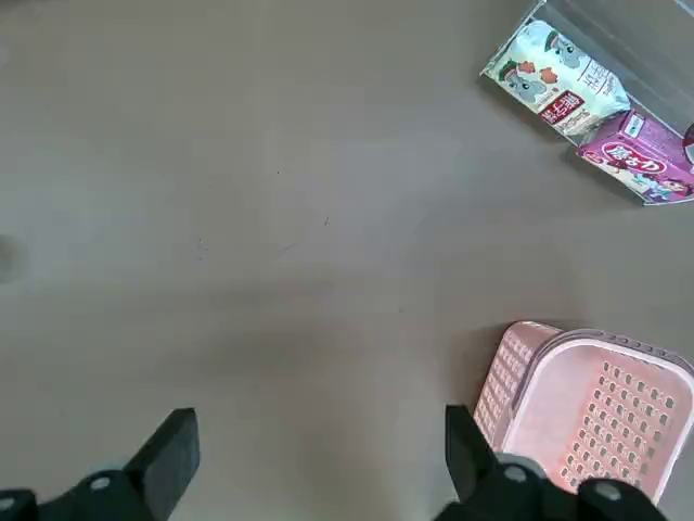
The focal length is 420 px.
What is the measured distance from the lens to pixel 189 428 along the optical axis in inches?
5.18

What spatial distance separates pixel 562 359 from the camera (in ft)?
2.087

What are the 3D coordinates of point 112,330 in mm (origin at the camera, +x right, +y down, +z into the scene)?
(-369, 106, 652)

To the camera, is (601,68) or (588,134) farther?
(588,134)

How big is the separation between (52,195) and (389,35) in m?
0.556

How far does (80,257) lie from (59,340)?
138mm

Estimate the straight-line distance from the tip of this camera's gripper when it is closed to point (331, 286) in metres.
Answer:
0.484

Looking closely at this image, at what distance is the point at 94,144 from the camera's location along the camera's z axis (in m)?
0.621

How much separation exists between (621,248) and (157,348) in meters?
0.727

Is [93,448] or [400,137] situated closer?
[400,137]

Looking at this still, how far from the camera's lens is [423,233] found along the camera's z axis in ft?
2.062

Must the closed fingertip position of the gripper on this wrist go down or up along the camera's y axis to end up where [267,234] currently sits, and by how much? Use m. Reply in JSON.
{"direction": "up", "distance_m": 0.096}

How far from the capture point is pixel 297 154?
61.8cm

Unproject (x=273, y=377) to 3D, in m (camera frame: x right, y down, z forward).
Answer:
(-0.117, 0.180, 0.656)

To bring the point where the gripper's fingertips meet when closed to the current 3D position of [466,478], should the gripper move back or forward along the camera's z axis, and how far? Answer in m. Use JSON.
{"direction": "back", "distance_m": 0.044}

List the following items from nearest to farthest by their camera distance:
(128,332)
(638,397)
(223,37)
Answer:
(638,397) → (223,37) → (128,332)

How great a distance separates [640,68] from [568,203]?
0.614 ft

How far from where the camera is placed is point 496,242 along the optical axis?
2.062ft

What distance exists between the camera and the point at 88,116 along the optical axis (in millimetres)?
617

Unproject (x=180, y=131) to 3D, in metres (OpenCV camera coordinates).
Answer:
(-0.248, -0.193, 0.617)

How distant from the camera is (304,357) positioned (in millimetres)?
652

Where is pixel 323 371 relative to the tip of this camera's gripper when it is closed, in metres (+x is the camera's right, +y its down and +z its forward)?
(-0.030, 0.116, 0.499)

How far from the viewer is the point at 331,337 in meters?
0.648

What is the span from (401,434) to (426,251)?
0.294 meters

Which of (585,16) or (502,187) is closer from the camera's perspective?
(585,16)

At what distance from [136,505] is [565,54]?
584mm

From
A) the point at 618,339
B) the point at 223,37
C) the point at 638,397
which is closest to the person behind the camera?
the point at 618,339
